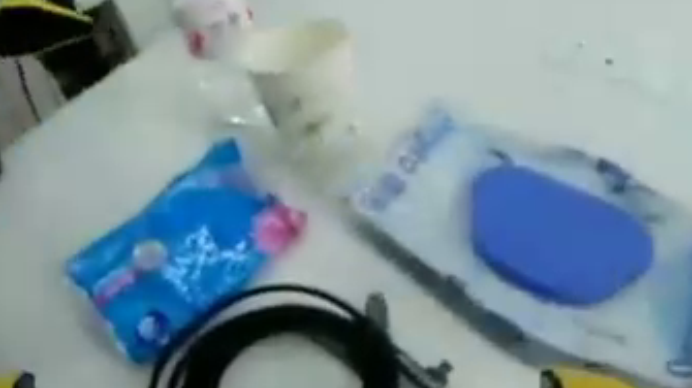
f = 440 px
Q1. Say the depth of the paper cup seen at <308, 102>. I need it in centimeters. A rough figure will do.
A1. around 25 centimeters

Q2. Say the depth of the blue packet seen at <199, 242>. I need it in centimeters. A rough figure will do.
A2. around 24 centimeters

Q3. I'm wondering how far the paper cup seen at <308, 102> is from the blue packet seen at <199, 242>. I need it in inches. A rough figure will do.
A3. around 4 inches

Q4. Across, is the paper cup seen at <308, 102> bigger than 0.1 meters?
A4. no

